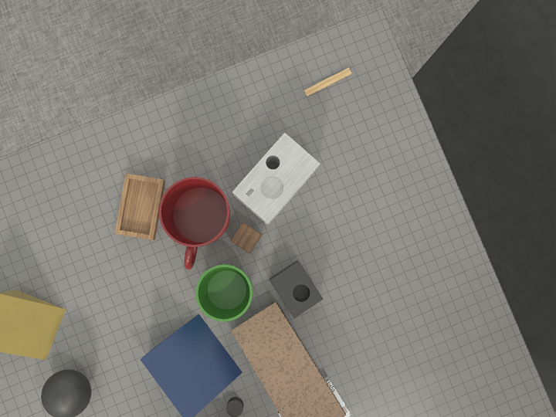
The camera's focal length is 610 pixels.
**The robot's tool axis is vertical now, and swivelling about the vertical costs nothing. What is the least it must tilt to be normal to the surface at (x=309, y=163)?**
0°

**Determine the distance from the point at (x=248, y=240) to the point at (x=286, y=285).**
8.4 centimetres

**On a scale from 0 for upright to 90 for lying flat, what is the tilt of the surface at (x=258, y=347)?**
79°

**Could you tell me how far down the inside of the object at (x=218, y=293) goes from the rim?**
6.0 centimetres

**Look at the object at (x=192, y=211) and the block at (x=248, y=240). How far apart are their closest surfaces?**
1.4 centimetres

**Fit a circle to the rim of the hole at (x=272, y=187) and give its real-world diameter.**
3.2 centimetres

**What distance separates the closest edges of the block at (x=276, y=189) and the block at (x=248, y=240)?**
1.6 centimetres

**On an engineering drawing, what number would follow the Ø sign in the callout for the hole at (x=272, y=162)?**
2.0 centimetres

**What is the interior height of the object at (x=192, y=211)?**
8.4 centimetres

